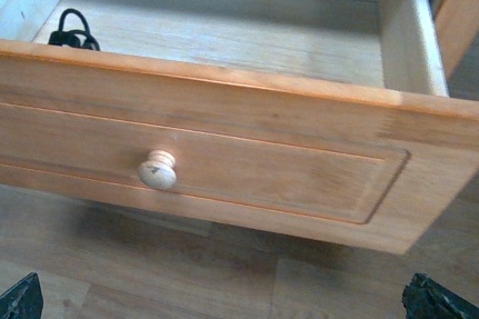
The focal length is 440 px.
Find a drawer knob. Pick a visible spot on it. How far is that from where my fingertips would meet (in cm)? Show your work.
Where the fingertips would meet: pixel (214, 284), depth ~ 10.0 cm
Drawer knob: pixel (158, 173), depth ~ 28.2 cm
Forward = object depth - fingertip depth = 28.2 - 10.0 = 18.2 cm
Right of the fingertips ~ -2.2 cm
Down from the fingertips ~ -3.0 cm
Distance = sqrt(forward**2 + right**2 + down**2) = sqrt(18.2**2 + (-2.2)**2 + (-3.0)**2) = 18.6 cm
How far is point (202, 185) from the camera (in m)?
0.312
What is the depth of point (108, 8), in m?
0.462
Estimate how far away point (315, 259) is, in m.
0.615
